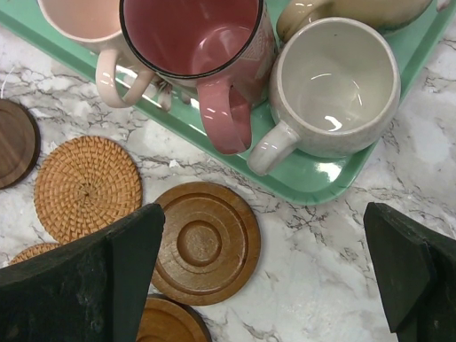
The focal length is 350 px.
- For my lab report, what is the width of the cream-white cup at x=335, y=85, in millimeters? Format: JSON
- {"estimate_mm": 82}
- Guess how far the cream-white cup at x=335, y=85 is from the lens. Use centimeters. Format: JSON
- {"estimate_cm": 30.4}
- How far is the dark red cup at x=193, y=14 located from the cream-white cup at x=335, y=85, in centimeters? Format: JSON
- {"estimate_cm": 12.9}
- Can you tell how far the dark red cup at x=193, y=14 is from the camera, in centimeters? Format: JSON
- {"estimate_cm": 26.6}
